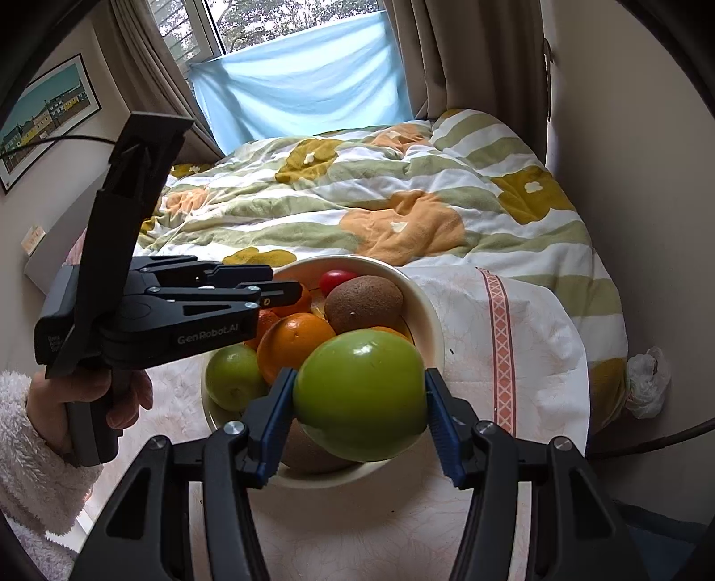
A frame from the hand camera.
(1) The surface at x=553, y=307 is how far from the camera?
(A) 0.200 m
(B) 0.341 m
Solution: A
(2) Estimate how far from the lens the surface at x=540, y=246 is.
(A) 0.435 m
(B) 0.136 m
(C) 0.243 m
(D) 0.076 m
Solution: A
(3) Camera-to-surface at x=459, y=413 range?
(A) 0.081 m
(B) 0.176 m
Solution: A
